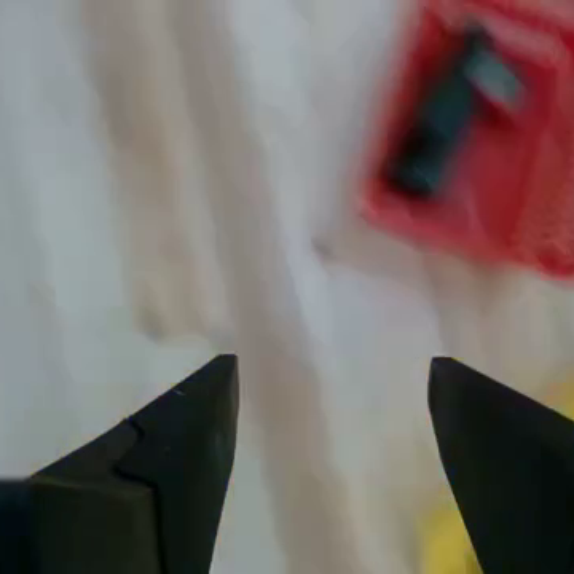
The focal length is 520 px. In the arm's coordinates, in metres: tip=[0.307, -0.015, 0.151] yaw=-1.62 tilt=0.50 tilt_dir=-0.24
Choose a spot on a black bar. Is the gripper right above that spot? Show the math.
Black bar: pixel (442, 106)
Going straight down, the gripper lands at: (273, 366)
Gap right in the picture ≈ 0.083 m
Gap up in the picture ≈ 0.135 m
Picture right, in the arm's axes = (cos(yaw), sin(yaw)) = (cos(-1.62), sin(-1.62)) = (-0.049, -0.999)
Picture up, in the arm's axes = (-sin(yaw), cos(yaw)) = (0.999, -0.049)
Move = gap right · picture right + gap up · picture up = 0.083 · (-0.049, -0.999) + 0.135 · (0.999, -0.049) = (0.131, -0.090) m
Goal = tip + move = (0.307, -0.015) + (0.131, -0.090) = (0.438, -0.105) m
Length of the move = √(0.131² + (-0.090)²) = 0.159 m
Lined up (within 0.02 m)? 0.159 ≥ 0.02, so no
